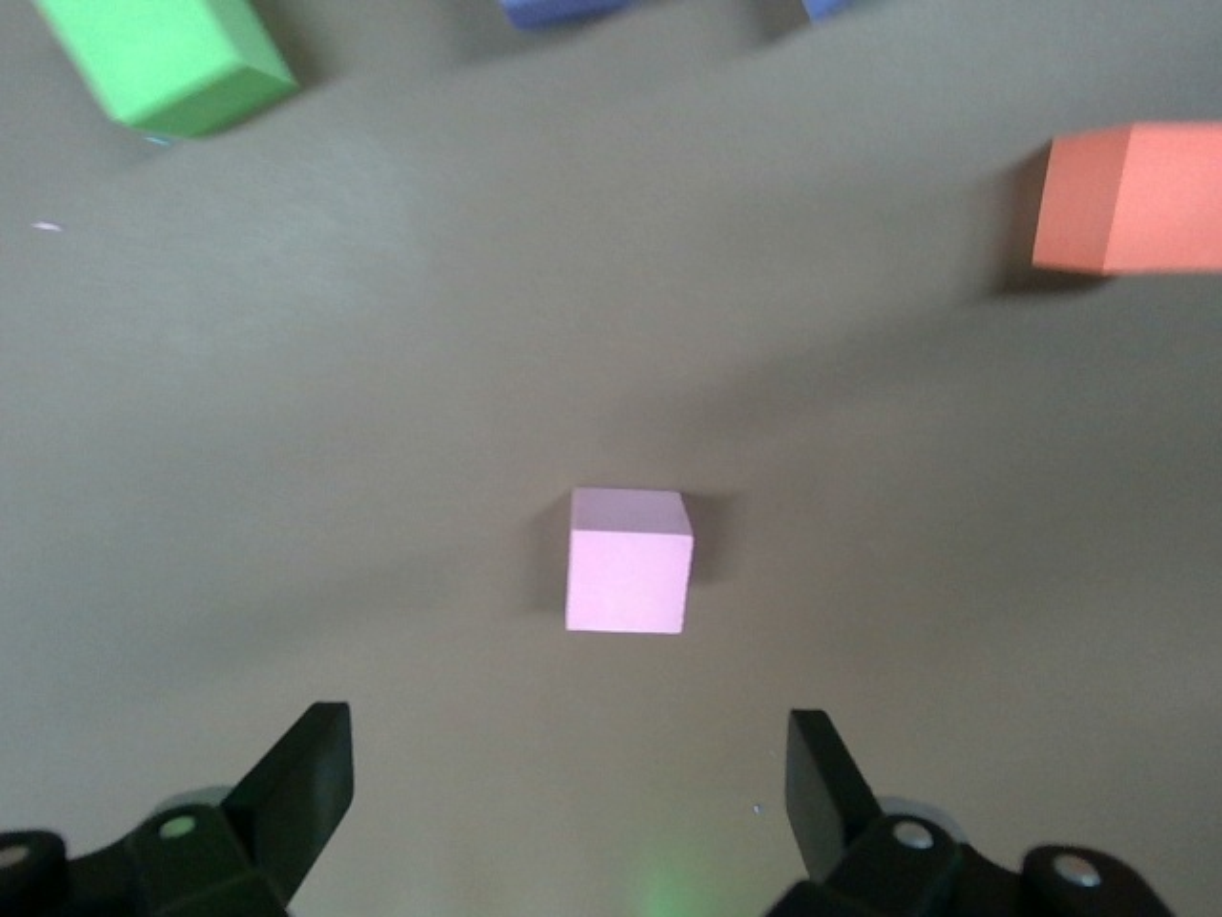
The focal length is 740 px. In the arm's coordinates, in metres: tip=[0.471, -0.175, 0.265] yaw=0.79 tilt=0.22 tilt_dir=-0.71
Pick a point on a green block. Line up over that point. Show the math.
Green block: pixel (168, 63)
Spot straight below the gripper: (590, 431)
Error right in the picture ≈ -0.168 m
Error up in the picture ≈ 0.178 m
Picture right, in the arm's axes = (cos(yaw), sin(yaw)) = (cos(0.79), sin(0.79)) = (0.704, 0.710)
Picture up, in the arm's axes = (-sin(yaw), cos(yaw)) = (-0.710, 0.704)
Move = error right · picture right + error up · picture up = -0.168 · (0.704, 0.710) + 0.178 · (-0.710, 0.704) = (-0.245, 0.006) m
New position = tip + move = (0.471, -0.175) + (-0.245, 0.006) = (0.226, -0.169) m
Length of the move = √((-0.245)² + 0.006²) = 0.245 m
Lined up before moving (within 0.02 m)? 0.245 ≥ 0.02, so no
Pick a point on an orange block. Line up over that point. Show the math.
Orange block: pixel (1131, 195)
Spot straight below the gripper: (590, 431)
Error right in the picture ≈ 0.247 m
Error up in the picture ≈ 0.120 m
Picture right, in the arm's axes = (cos(yaw), sin(yaw)) = (cos(0.79), sin(0.79)) = (0.704, 0.710)
Picture up, in the arm's axes = (-sin(yaw), cos(yaw)) = (-0.710, 0.704)
Move = error right · picture right + error up · picture up = 0.247 · (0.704, 0.710) + 0.120 · (-0.710, 0.704) = (0.089, 0.260) m
New position = tip + move = (0.471, -0.175) + (0.089, 0.260) = (0.560, 0.085) m
Length of the move = √(0.089² + 0.260²) = 0.275 m
Lined up before moving (within 0.02 m)? 0.275 ≥ 0.02, so no
